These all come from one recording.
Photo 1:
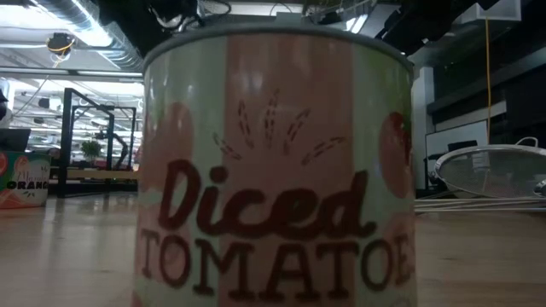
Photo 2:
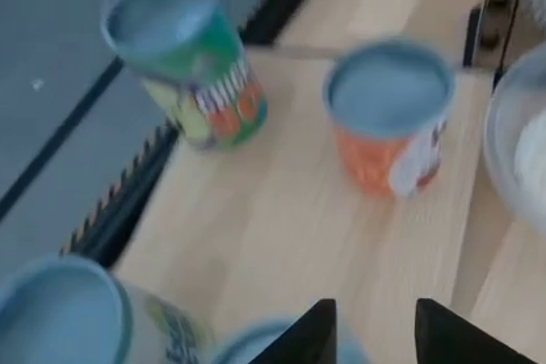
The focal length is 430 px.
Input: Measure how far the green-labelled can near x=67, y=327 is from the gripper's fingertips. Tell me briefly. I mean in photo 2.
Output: 12.7 cm away.
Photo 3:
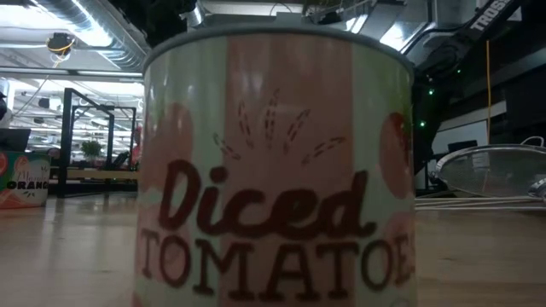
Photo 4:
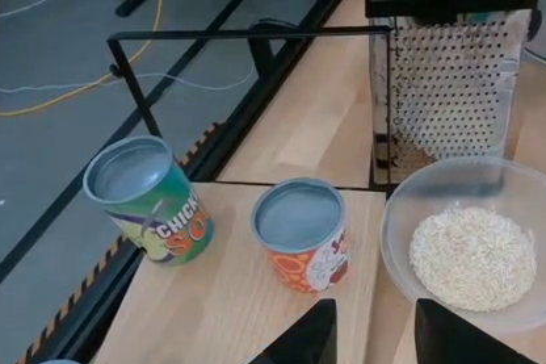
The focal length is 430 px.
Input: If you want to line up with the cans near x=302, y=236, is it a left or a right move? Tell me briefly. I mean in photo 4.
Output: It's left for the cans near x=302, y=236.
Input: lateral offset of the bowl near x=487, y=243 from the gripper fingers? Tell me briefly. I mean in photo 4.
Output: Approximately 11.9 cm to the right.
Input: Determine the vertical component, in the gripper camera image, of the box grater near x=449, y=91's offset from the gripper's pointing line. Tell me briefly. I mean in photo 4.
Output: Move 5.2 cm up.
